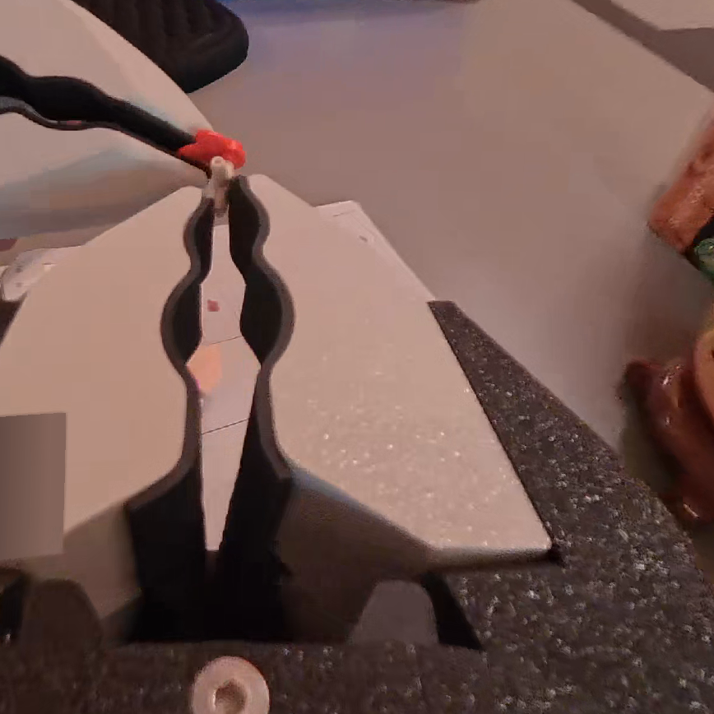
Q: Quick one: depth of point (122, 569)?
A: ~7.1 cm.
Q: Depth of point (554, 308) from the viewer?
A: ~32.8 cm.
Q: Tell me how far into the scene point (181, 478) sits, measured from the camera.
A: ~7.1 cm.
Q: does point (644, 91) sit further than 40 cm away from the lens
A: Yes.
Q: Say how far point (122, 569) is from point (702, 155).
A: ~36.7 cm.
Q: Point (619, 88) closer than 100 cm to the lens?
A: Yes.
